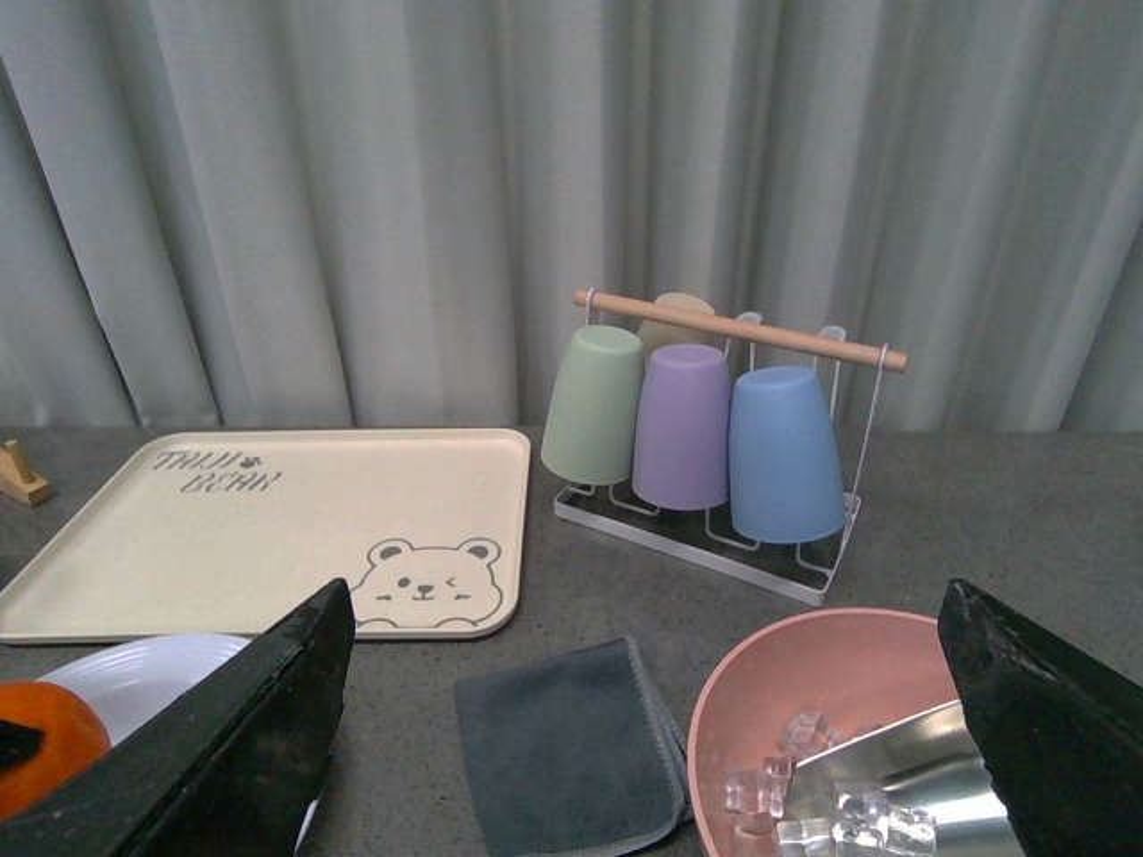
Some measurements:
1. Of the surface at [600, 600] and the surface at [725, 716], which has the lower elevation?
the surface at [600, 600]
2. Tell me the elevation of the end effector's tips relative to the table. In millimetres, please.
307mm
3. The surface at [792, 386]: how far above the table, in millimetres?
165mm
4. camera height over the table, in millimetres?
378mm
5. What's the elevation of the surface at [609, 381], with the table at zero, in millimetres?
141mm
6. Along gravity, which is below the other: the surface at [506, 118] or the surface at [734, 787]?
the surface at [734, 787]
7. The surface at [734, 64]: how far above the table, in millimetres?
342mm
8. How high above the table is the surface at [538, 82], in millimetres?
328mm
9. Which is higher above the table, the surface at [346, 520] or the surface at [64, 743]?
the surface at [64, 743]
